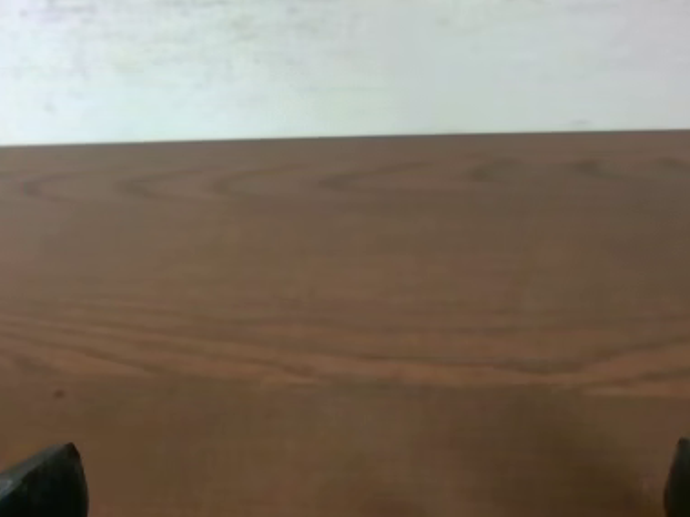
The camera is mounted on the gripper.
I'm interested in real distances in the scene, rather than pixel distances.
Prompt: Could you work out the distance between point (x=150, y=155) and point (x=410, y=512)?
Response: About 49.4 centimeters

Prompt: Which is farther from the spot the photo was taken from, point (x=197, y=168) or point (x=479, y=403)?
Response: Point (x=197, y=168)

Prompt: Looking at this photo, what's the depth of point (x=649, y=175)?
Response: About 48.8 centimeters

Prompt: How much farther away does point (x=355, y=366) sit than point (x=312, y=465)?
Response: About 5.3 centimeters

Prompt: Which object, point (x=150, y=155) or point (x=410, y=512), has more distance to the camera?
Response: Point (x=150, y=155)

